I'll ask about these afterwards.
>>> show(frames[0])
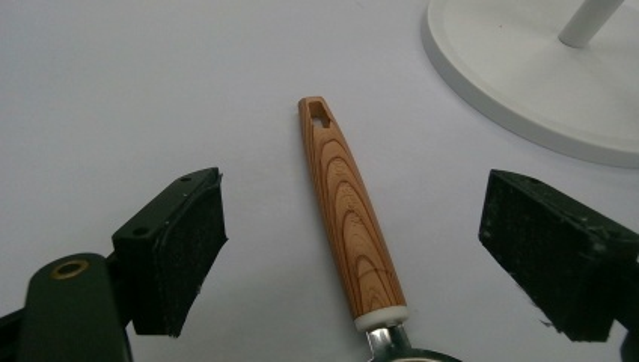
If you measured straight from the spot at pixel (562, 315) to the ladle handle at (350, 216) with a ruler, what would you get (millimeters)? 78 millimetres
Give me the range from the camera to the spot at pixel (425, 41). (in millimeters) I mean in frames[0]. 232 millimetres
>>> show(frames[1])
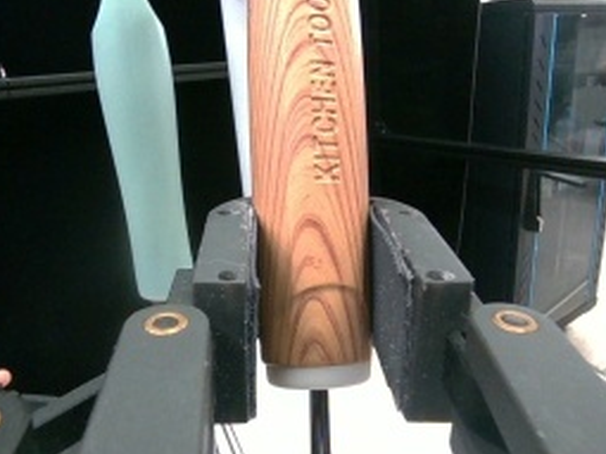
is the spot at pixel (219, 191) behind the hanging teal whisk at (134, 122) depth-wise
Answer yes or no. yes
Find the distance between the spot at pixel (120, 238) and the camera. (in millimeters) 1285 millimetres
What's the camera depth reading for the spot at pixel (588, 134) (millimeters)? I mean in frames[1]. 1692 millimetres
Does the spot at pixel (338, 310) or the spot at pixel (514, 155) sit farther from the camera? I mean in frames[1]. the spot at pixel (514, 155)
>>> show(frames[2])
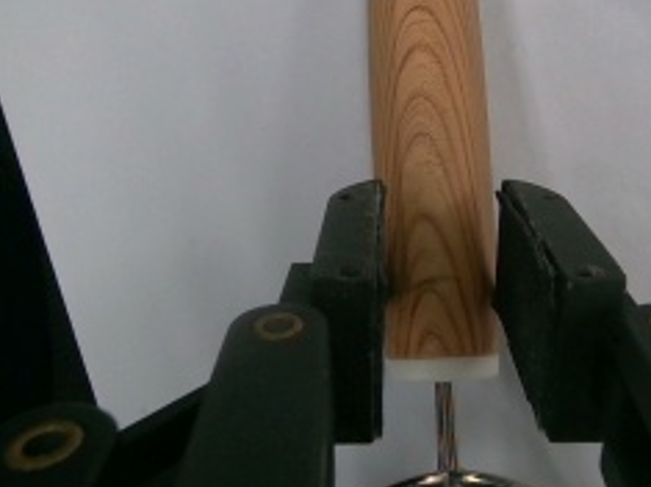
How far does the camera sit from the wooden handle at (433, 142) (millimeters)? 110 millimetres
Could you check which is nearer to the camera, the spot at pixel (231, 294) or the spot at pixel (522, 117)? the spot at pixel (522, 117)
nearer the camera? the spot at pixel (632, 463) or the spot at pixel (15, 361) the spot at pixel (632, 463)
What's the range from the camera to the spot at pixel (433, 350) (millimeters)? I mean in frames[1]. 82 millimetres
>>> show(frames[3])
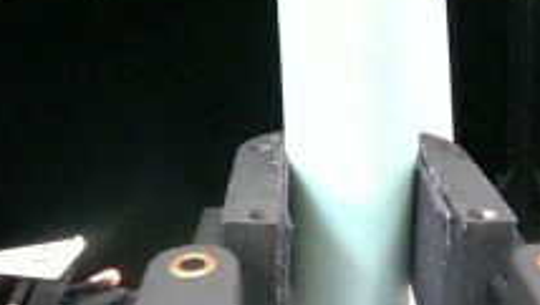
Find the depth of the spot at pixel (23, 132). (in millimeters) 1155 millimetres
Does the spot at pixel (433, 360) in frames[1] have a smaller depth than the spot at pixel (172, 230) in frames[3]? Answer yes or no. yes
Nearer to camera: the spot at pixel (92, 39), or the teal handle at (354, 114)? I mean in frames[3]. the teal handle at (354, 114)
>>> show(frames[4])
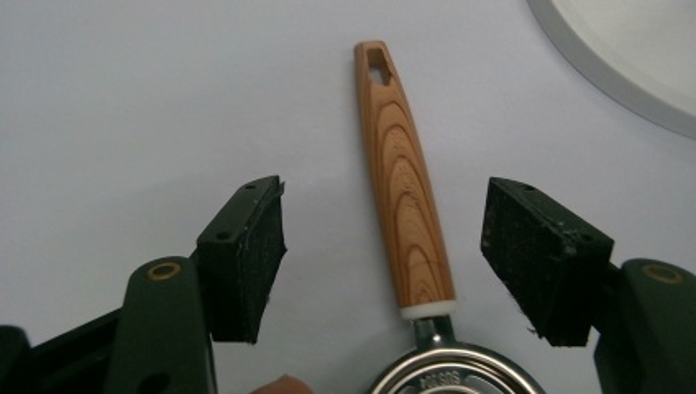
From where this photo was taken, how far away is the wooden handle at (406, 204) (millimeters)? 134 millimetres
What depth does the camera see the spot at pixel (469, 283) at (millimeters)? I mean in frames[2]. 90 millimetres
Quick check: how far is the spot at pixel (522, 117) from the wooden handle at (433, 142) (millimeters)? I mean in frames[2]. 30 millimetres
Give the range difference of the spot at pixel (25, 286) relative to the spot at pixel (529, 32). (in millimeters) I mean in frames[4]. -45 millimetres
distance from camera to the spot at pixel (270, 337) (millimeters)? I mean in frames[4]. 136 millimetres
